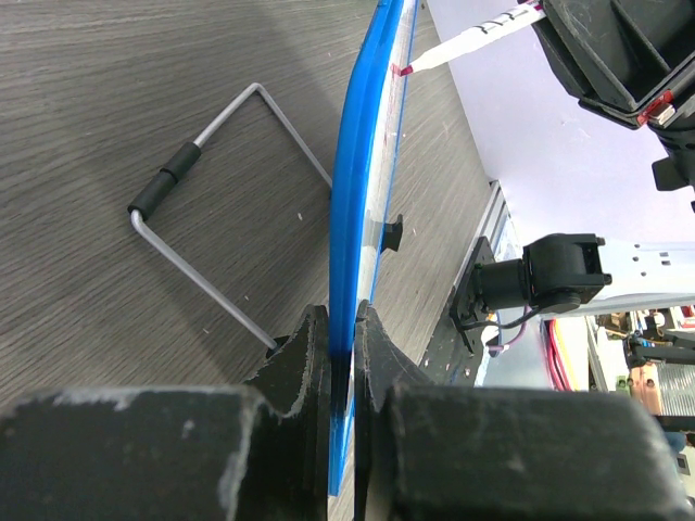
> How far are the tips of the gripper jaws from the board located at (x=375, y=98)? Measure in meters.
0.078 meters.
> What left-right shift would put the TCP in line with the marker? Measure in meters.
Right: 0.090 meters.
> Say the depth of the marker. Measure in meters.
0.204 meters.
